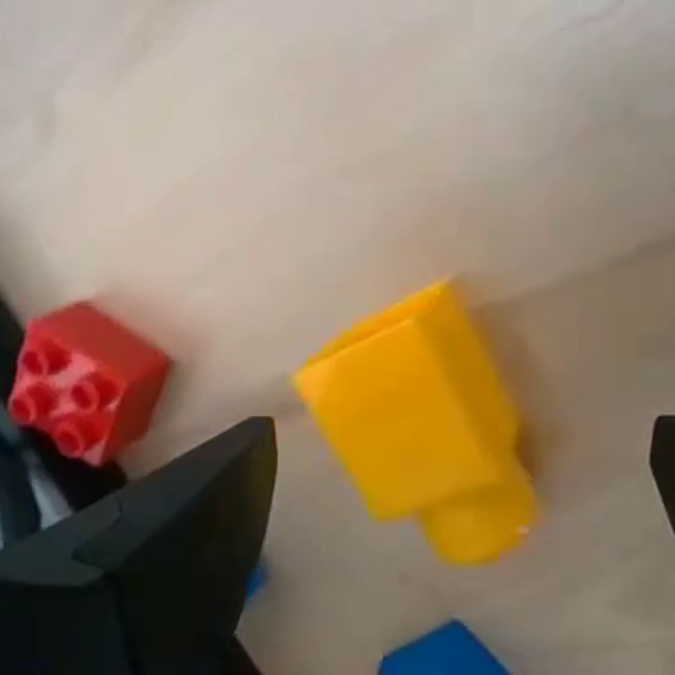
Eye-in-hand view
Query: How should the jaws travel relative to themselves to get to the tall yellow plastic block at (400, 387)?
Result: Head 0.4 inches to the left, 0.3 inches up and 0.4 inches forward.
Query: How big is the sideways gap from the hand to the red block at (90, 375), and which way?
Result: 3.6 inches to the left, roughly.
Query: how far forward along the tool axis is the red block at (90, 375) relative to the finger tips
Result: Roughly 1.8 inches.
